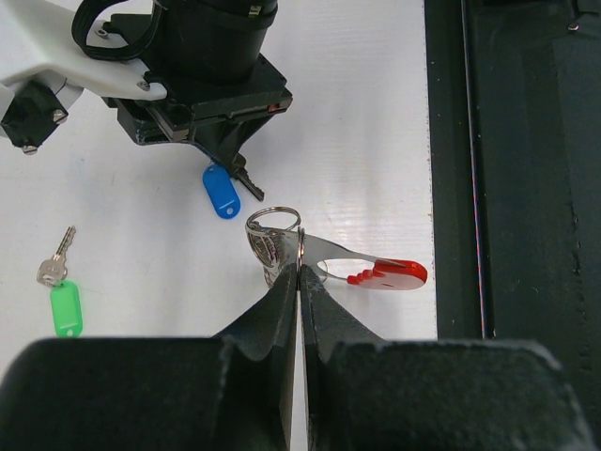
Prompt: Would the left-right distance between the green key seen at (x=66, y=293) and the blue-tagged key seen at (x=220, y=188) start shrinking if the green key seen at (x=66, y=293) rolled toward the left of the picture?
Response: no

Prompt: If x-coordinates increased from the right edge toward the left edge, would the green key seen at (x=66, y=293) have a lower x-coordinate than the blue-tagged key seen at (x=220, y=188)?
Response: no

